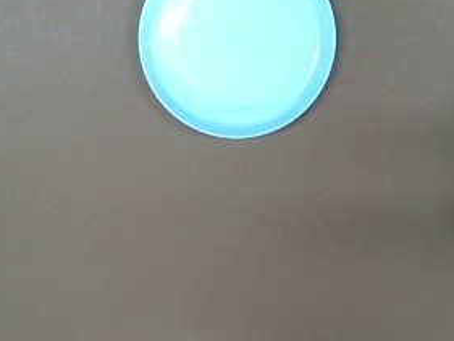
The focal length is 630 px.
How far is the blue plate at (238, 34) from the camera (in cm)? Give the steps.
Real size: about 18.5 cm
Edge pixels: (139, 38), (335, 38)
Size in pixels = 335 - 139 = 196 px
Depth = focal length * real size / size in pixels = 630 * 18.5 / 196 = 59.5 cm
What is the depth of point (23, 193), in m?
0.64
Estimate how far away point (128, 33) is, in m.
0.61
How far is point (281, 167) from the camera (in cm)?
62.5
